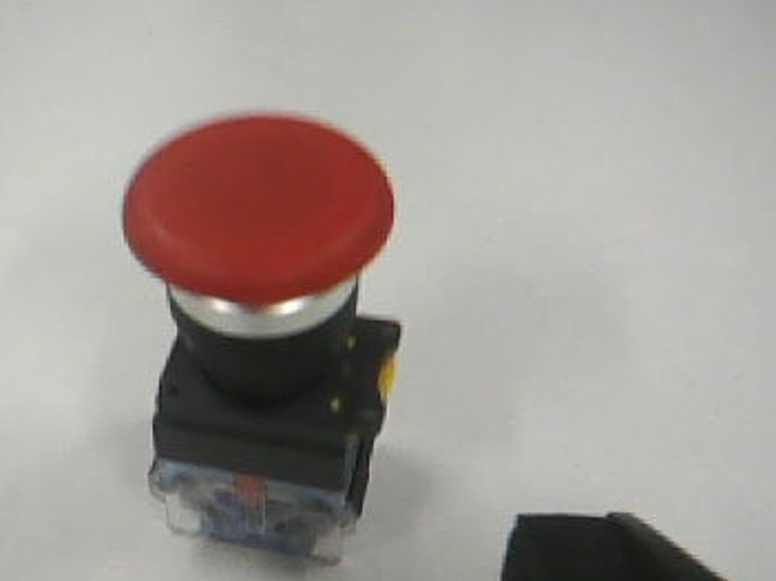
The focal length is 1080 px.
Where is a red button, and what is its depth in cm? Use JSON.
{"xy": [257, 208], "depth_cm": 12.7}
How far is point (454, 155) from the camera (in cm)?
26.5
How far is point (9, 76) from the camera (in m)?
0.301
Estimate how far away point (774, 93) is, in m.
0.281
